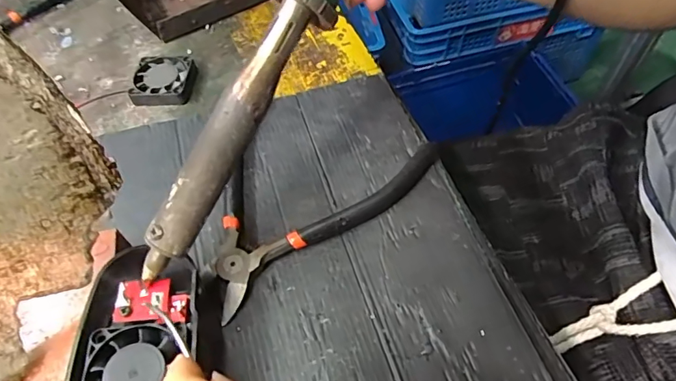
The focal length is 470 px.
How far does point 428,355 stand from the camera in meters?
0.22

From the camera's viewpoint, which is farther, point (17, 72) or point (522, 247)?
point (522, 247)

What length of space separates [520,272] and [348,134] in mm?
186

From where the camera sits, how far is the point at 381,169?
0.29 m

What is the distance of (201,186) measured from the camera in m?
0.20

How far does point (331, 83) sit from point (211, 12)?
12.3cm

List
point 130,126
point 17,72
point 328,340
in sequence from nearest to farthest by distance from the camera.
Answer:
1. point 17,72
2. point 328,340
3. point 130,126

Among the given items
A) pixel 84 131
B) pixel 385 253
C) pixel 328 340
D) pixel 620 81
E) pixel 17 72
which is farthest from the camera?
pixel 620 81

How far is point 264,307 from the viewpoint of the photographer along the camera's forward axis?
0.24 m

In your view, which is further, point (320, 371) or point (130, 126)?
point (130, 126)

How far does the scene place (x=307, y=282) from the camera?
0.25 m

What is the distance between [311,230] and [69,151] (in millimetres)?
121

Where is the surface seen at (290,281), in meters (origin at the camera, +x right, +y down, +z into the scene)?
(-0.025, 0.048, 0.250)

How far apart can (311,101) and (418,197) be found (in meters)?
0.10

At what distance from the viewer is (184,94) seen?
330 millimetres

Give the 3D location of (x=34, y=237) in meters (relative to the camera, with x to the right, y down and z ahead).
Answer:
(-0.134, 0.021, 0.206)

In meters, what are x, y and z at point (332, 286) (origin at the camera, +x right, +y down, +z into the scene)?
(-0.003, 0.051, 0.247)

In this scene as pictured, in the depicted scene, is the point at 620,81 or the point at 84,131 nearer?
the point at 84,131

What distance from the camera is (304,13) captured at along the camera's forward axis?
197 millimetres

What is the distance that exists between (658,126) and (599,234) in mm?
132

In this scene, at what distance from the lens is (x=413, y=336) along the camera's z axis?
0.23m

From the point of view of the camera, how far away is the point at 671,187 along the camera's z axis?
0.34m

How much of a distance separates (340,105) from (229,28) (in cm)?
13.1
